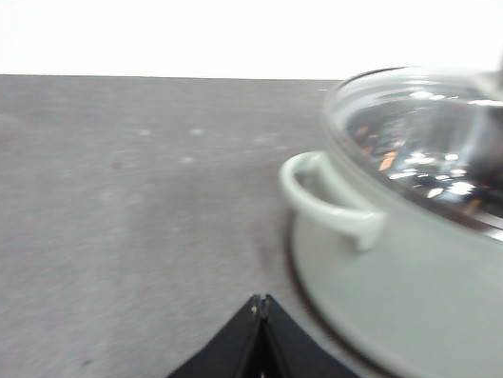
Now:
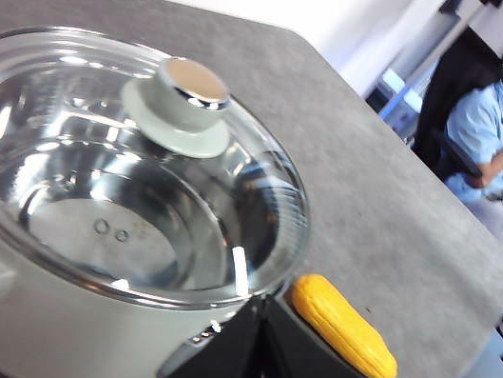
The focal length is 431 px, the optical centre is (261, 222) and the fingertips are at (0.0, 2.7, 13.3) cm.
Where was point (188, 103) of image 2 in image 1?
out of view
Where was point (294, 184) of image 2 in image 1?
out of view
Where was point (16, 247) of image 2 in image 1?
[388, 183]
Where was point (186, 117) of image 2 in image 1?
out of view
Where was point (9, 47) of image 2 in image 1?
[363, 86]
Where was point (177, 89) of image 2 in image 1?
out of view
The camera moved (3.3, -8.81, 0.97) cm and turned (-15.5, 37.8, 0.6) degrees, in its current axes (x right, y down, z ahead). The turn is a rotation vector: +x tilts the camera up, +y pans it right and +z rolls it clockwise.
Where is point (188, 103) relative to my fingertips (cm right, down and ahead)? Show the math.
Same point in image 1: out of view, so can't triangulate
Depth: about 23.8 cm
Right of the camera = (x - centre x) * depth / focal length = (188 - 261) * 23.8 / 431 = -4.0 cm
Down from the camera = (y - centre y) * depth / focal length = (103 - 222) * 23.8 / 431 = -6.6 cm
From the fingertips = (right, down, depth) - fingertips = (-4.0, -6.6, 23.8) - (0.0, 2.7, 13.3) = (-4.0, -9.3, 10.5) cm
Between the fingers? no
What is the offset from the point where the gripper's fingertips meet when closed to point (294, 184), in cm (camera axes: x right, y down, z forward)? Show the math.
Same point in image 1: out of view, so can't triangulate
Depth: about 34.3 cm
Right of the camera = (x - centre x) * depth / focal length = (294 - 261) * 34.3 / 431 = 2.6 cm
Down from the camera = (y - centre y) * depth / focal length = (184 - 222) * 34.3 / 431 = -3.0 cm
From the fingertips = (right, down, depth) - fingertips = (2.6, -3.0, 34.3) - (0.0, 2.7, 13.3) = (2.6, -5.7, 21.0) cm
Between the fingers? no
